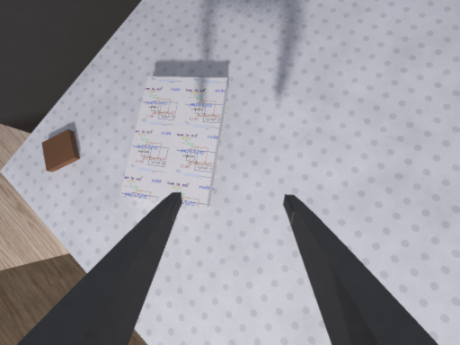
Question: how about the book, up or down from the gripper's centerline in the gripper cam?
Answer: up

Question: how about pixel (x=319, y=215), up or down from the gripper's centerline in the gripper cam?
Answer: down

Question: how about pixel (x=208, y=57), up or down from the gripper's centerline in the gripper cam?
Answer: up

Question: how about pixel (x=311, y=102), up or down from the gripper's centerline in the gripper cam?
Answer: up

Question: What's the horizontal offset of the tile from the tool tip in this view?
Answer: left by 280 millimetres

Question: In this wrist-cam shot, is the book on the left or the right side of the fingers?
Answer: left

